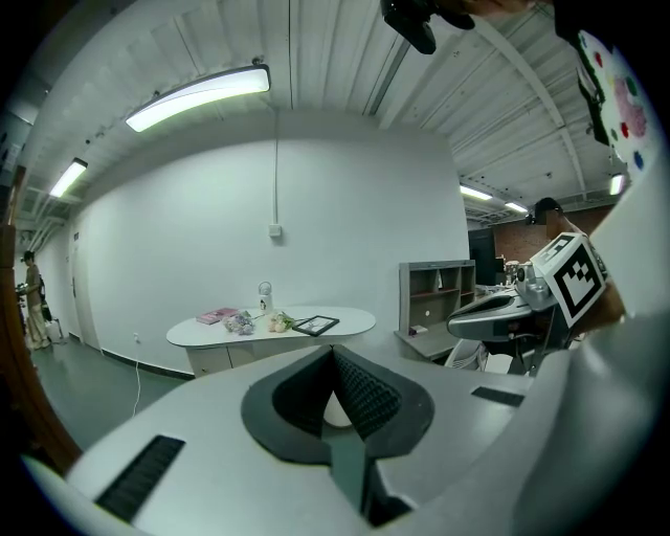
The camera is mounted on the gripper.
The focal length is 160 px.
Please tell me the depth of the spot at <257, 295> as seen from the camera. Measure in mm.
Approx. 1145 millimetres
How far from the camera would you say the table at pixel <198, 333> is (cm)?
Approx. 64.4 centimetres
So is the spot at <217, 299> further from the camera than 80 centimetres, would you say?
Yes
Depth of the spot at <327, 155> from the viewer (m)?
Approx. 1.207 metres
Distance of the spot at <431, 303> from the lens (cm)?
Approx. 136.4 centimetres
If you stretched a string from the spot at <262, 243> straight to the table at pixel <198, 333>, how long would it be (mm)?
Approx. 750 millimetres
